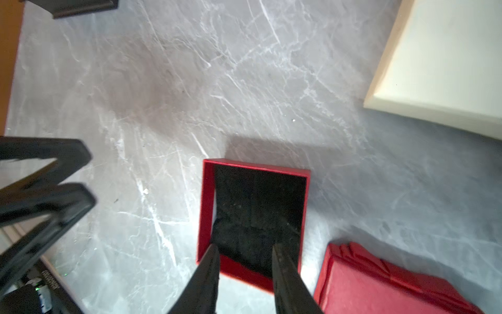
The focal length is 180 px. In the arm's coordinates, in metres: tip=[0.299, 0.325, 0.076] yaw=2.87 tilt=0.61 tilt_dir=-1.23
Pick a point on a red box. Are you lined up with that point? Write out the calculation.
Red box: at (361, 284)
Where the gripper would land, going straight down: (268, 224)
Error right in the image ≈ 0.061 m
Error up in the image ≈ -0.026 m
Image right, in the arm's axes = (cos(yaw), sin(yaw)) = (cos(2.87), sin(2.87)) = (-0.963, 0.268)
Image up, in the arm's axes = (-sin(yaw), cos(yaw)) = (-0.268, -0.963)
Move = error right · image right + error up · image up = 0.061 · (-0.963, 0.268) + (-0.026) · (-0.268, -0.963) = (-0.052, 0.041) m
Target = tip + move = (0.299, 0.325) + (-0.052, 0.041) = (0.247, 0.366) m
Distance to move = √((-0.052)² + 0.041²) = 0.066 m
Lined up (within 0.02 m)? 0.066 ≥ 0.02, so no
